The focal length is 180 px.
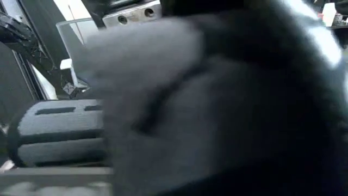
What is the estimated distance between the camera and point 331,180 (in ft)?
0.12

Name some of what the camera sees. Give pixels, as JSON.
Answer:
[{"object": "black cloth", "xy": [217, 109]}]
